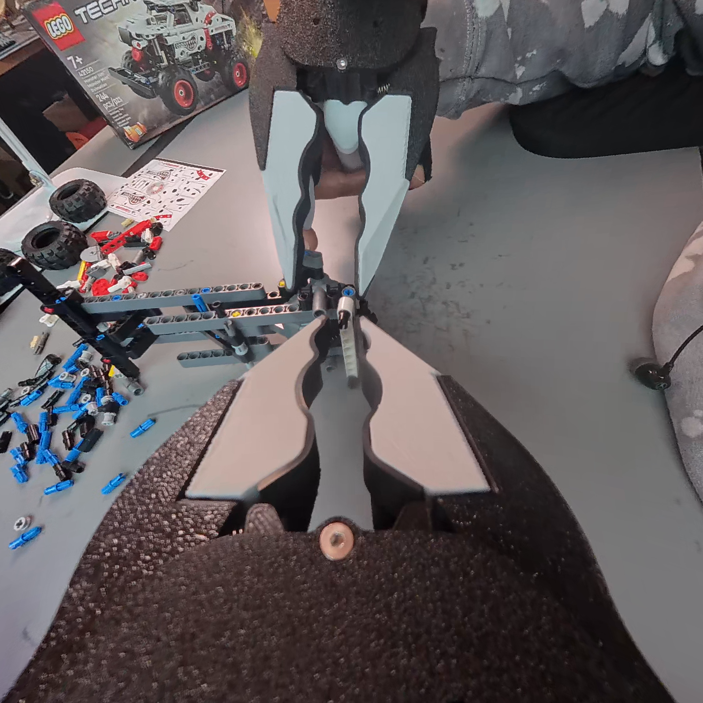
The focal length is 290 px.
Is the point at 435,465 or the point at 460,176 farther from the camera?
the point at 460,176

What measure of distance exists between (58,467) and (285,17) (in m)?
0.307

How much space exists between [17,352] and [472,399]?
39.4 cm

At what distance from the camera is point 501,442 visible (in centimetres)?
7.5

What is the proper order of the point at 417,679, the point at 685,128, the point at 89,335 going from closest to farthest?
the point at 417,679 → the point at 89,335 → the point at 685,128

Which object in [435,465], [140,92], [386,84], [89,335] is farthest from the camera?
[140,92]

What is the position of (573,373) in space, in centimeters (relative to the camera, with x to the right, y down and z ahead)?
(13.4, 1.3, 17.7)

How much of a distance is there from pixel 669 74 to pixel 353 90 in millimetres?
303

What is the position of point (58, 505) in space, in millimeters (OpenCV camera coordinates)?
(-197, 103, 198)

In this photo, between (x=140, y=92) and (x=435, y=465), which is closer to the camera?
(x=435, y=465)

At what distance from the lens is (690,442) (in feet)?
0.474

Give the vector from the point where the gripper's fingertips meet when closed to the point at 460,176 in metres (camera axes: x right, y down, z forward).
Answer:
(0.102, -0.149, 0.123)

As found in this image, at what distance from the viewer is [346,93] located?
0.163 m

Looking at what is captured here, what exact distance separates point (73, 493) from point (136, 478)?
20.6 centimetres

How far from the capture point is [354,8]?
0.145 metres

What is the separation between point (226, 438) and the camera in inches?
2.96

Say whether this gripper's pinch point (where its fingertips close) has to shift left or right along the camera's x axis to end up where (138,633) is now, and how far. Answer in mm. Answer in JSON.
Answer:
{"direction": "left", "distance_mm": 30}

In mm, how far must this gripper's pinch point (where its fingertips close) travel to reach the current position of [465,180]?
215

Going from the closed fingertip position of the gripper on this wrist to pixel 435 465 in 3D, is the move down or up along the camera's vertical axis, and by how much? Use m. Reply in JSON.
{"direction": "down", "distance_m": 0.041}

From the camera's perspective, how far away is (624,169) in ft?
0.797

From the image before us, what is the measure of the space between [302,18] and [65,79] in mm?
2277

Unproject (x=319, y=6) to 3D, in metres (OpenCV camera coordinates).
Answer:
(-0.016, -0.172, 0.147)

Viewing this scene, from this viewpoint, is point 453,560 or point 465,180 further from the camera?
point 465,180

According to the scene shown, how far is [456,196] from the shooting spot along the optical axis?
26.5cm

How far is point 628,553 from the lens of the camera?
136 mm

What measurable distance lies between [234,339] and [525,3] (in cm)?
31.0

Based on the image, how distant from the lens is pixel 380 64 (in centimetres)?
14.6
